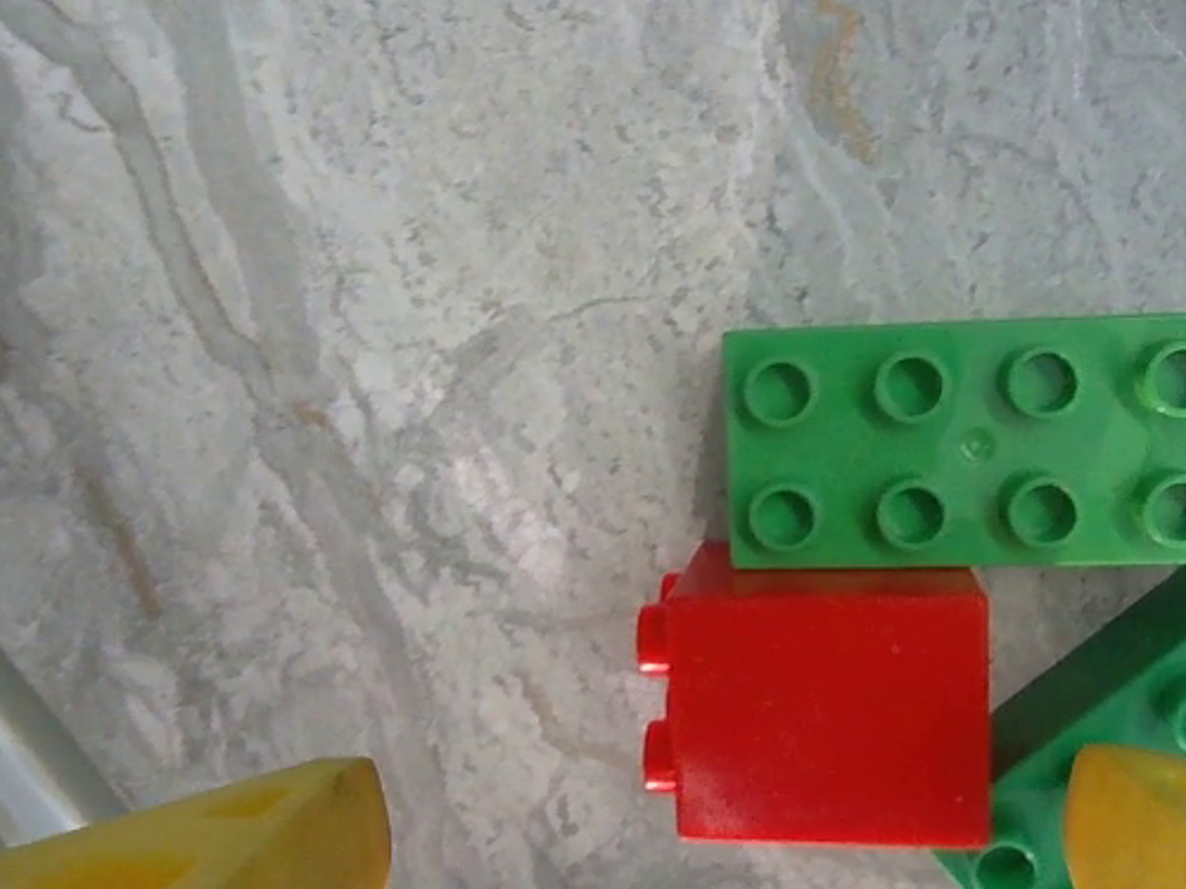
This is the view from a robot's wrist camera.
Does the green brick at (990, 439) have to move left or right to be centred horizontally in the picture? -> left
Is the red lego at (826, 693) narrow enough relative to a 0.05 metres gripper opening? Return a boolean. -> true
In this photo, which way must the red lego at (826, 693) travel vertically to reach the green brick at (990, 439): up or down? -> up
Which way does the red lego at (826, 693) need to move, left or right, to be horizontally centred in the photo? -> left
